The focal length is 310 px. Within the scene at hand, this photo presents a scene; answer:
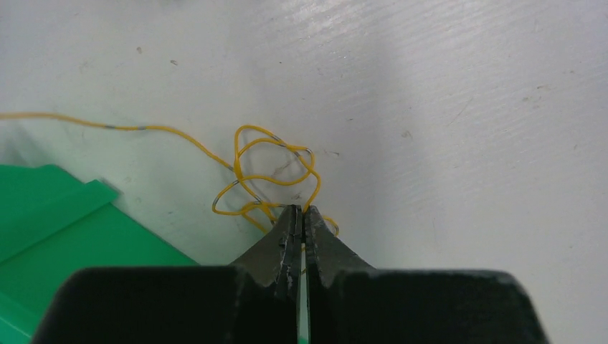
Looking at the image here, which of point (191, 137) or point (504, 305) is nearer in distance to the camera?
point (504, 305)

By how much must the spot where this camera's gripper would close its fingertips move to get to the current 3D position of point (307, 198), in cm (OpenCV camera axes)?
(0.1, -0.7, 0.6)

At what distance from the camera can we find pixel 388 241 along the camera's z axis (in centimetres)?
15.9

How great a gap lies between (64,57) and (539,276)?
25.6cm

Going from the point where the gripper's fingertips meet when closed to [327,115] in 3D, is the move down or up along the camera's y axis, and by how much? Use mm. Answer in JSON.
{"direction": "up", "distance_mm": 46}

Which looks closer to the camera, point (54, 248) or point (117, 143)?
point (54, 248)

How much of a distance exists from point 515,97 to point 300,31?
0.095m

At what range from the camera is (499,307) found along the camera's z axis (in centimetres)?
3.1

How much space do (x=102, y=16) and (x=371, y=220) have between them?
155 mm

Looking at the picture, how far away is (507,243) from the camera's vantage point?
0.503 ft

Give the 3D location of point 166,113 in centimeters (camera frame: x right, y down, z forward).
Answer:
(-6.8, -2.9, 14.8)

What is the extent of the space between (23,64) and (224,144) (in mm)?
103

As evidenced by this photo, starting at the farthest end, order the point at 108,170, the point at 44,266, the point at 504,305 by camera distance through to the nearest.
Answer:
1. the point at 108,170
2. the point at 44,266
3. the point at 504,305

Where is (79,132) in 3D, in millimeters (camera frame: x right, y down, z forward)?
(-116, -21, 156)

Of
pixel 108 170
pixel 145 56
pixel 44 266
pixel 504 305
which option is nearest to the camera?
pixel 504 305

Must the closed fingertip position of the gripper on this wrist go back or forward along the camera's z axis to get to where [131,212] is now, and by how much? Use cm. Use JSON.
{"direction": "forward", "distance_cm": 2.0}

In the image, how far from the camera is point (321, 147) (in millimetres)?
146

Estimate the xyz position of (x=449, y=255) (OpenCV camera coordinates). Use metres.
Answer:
(0.073, 0.041, 0.159)

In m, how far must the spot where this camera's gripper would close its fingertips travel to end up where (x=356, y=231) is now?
0.030

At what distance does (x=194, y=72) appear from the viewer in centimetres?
14.0

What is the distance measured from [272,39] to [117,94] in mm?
79

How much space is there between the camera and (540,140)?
13.5cm

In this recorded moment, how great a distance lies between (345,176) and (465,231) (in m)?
0.066

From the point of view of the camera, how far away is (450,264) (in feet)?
0.526

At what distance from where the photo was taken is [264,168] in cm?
15.3

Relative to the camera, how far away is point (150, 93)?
0.146 m

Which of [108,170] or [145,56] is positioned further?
[108,170]
